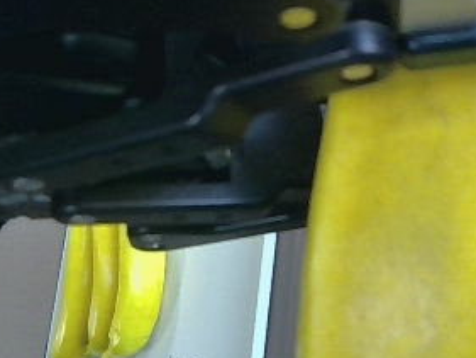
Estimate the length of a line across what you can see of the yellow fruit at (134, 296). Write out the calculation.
True span ~ 3.6 cm
Edges: (117, 294), (161, 300)
Span in the image = sqrt((161 - 117)**2 + (300 - 294)**2) = 44 px
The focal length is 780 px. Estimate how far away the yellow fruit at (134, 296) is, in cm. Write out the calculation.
Depth = focal length * true span / span in the image = 780 * 3.6 / 44 = 63.8 cm
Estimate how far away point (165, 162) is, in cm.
13.6
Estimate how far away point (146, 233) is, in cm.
19.4
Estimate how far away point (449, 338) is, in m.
0.117
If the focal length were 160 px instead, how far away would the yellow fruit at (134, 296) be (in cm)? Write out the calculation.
Depth = focal length * true span / span in the image = 160 * 3.6 / 44 = 13.1 cm
